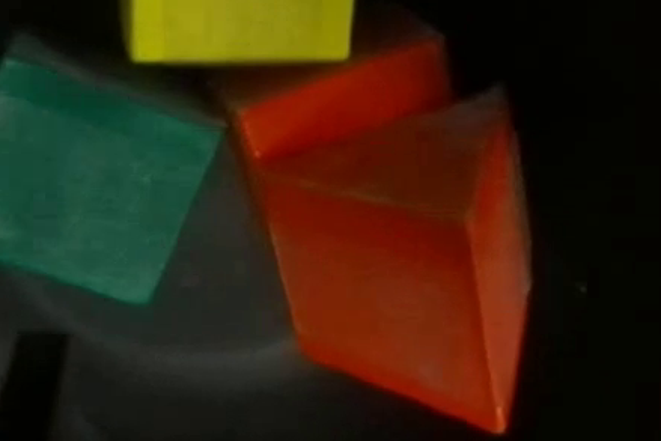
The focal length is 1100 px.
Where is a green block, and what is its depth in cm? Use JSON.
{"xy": [94, 140], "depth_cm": 18.9}
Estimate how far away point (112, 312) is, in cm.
23.2
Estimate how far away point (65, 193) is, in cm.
19.2
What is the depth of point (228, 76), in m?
0.197
